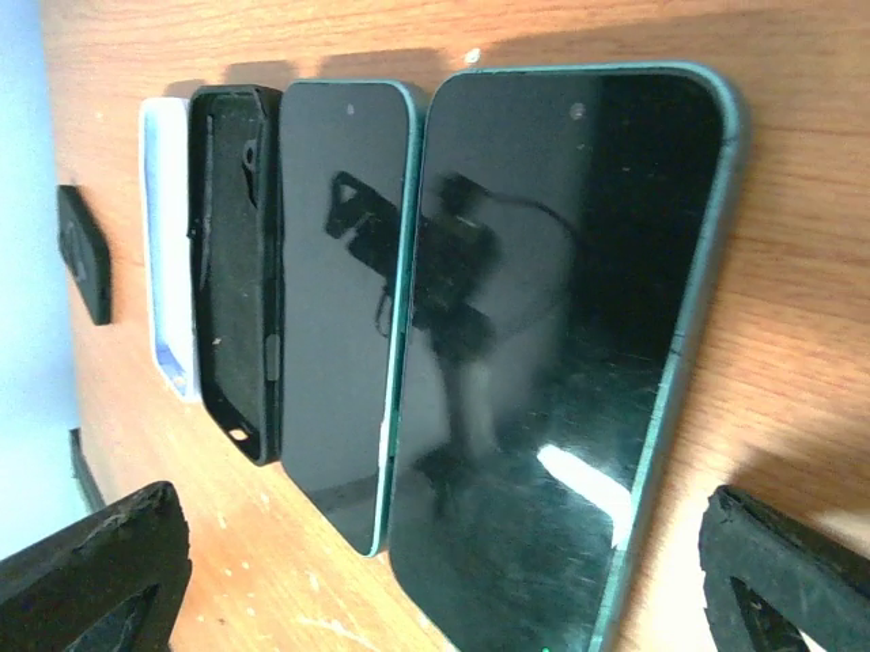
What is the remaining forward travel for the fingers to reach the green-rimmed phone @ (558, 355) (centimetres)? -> 2.1 cm
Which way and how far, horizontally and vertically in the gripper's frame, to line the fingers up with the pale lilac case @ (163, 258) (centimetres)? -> Left 16.0 cm and down 3.5 cm
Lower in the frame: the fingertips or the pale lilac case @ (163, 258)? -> The fingertips
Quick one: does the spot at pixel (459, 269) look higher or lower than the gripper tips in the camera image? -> Higher
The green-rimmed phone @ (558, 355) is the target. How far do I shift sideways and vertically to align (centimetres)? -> Right 2.3 cm and up 1.9 cm
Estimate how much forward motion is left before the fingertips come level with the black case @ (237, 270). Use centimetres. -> 14.1 cm
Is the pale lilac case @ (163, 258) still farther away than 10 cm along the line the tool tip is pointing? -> Yes
